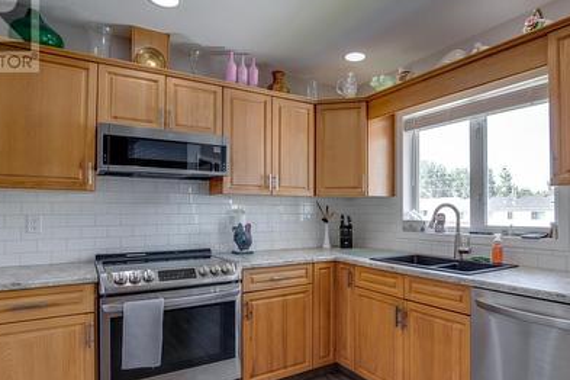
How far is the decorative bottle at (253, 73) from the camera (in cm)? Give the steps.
Edge pixels: (253, 57), (253, 86)
True span ~ 22.9 cm
Span in the image = 86 - 57 = 29 px
Focal length ~ 370 px
Depth = focal length * true span / span in the image = 370 * 22.9 / 29 = 292.2 cm
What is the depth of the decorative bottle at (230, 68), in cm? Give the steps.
Edge pixels: (231, 51), (230, 82)
True span ~ 24.0 cm
Span in the image = sqrt((231 - 230)**2 + (82 - 51)**2) = 31 px
Depth = focal length * true span / span in the image = 370 * 24.0 / 31 = 286.5 cm
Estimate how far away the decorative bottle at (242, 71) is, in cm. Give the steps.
Edge pixels: (242, 55), (242, 83)
True span ~ 22.4 cm
Span in the image = 83 - 55 = 28 px
Depth = focal length * true span / span in the image = 370 * 22.4 / 28 = 296.0 cm
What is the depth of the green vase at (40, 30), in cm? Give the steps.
Edge pixels: (26, 9), (63, 47)
True span ~ 31.3 cm
Span in the image = sqrt((63 - 26)**2 + (47 - 9)**2) = 53 px
Depth = focal length * true span / span in the image = 370 * 31.3 / 53 = 218.5 cm
